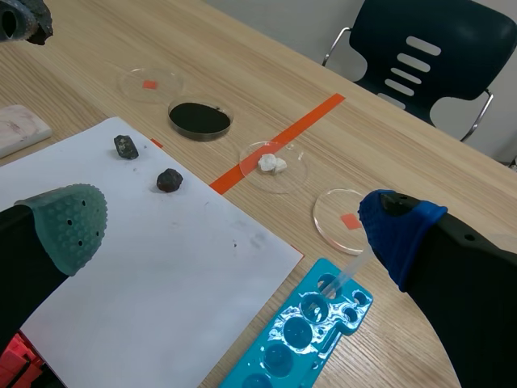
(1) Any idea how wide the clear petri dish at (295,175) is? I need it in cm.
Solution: 8.9 cm.
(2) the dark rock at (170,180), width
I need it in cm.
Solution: 2.5 cm.
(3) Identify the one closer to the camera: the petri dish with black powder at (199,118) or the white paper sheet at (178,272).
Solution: The white paper sheet.
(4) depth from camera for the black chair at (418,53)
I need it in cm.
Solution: 99.1 cm.
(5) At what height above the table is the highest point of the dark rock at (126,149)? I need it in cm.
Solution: 2.1 cm.
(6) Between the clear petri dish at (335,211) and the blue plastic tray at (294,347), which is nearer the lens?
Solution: The blue plastic tray.
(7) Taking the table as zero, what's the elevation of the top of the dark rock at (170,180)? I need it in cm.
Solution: 1.6 cm.
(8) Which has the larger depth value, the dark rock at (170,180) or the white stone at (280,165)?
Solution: The white stone.
